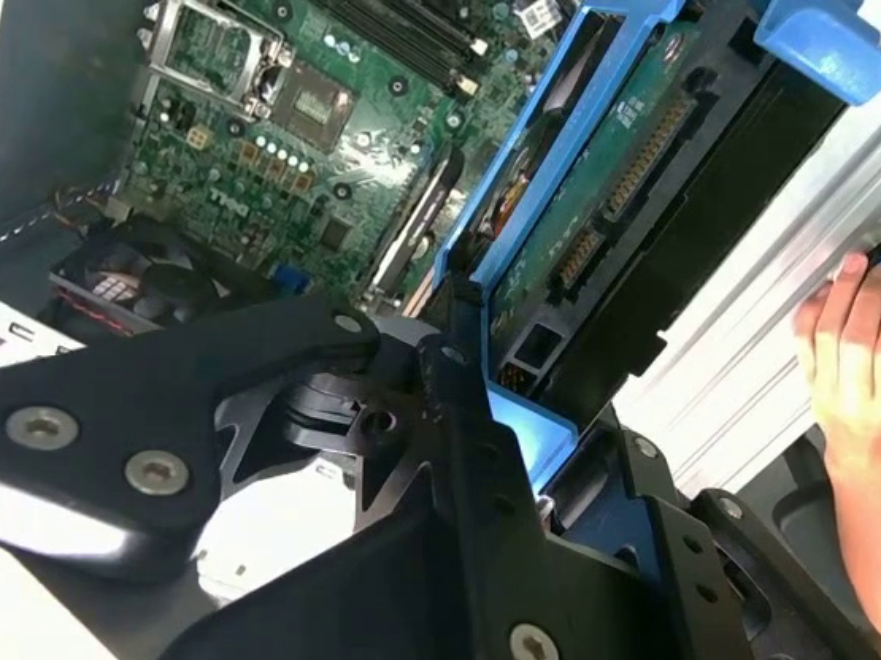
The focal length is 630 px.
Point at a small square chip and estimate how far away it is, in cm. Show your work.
Position in the image: (315, 103)
Endpoints: (283, 89), (345, 125)
Size in pixels = √((345 - 283)² + (125 - 89)²) = 72 px
True size ≈ 4.1 cm
Distance from the camera = focal length · true size / size in pixels = 630 · 4.1 / 72 = 35.9 cm
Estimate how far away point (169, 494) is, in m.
0.07
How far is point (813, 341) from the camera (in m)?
0.45
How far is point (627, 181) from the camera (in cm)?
11.4
